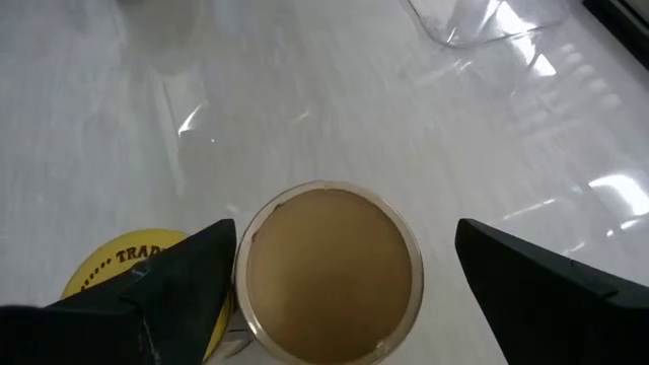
Tell me the distance between the camera and the spot at x=249, y=203. I need it in centimeters. Roughly is fine. 22cm
How long would a straight line from the spot at x=450, y=269 to the spot at x=91, y=156 be (centimeters)? Roughly is fine. 26cm
Out of the spot at x=490, y=223 and the spot at x=39, y=50, which one is the farther away? The spot at x=39, y=50
What is the distance between the spot at x=490, y=223 and the spot at x=401, y=306, measured point to point (centimeters)? Roughly is fine. 16cm
Distance between the spot at x=307, y=114 and the spot at x=249, y=203 please
I need it in centimeters. Roughly is fine. 8cm
Okay, the spot at x=91, y=156 versus the spot at x=401, y=306: which one's closer to the camera? The spot at x=401, y=306
Quick one: depth of the spot at x=307, y=114 (centimeters)? Roughly is fine. 25cm
